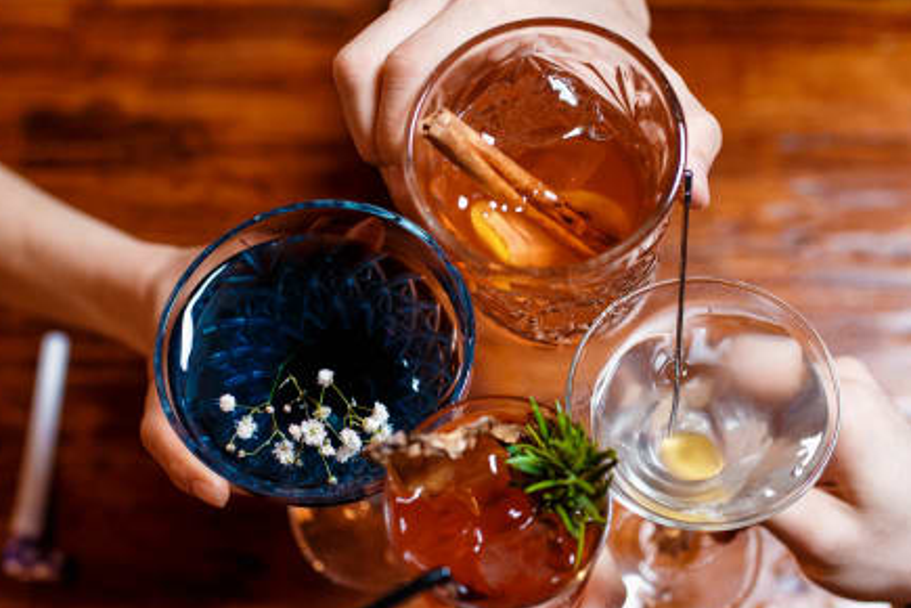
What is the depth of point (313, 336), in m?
0.48
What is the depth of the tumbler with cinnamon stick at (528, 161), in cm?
47.5
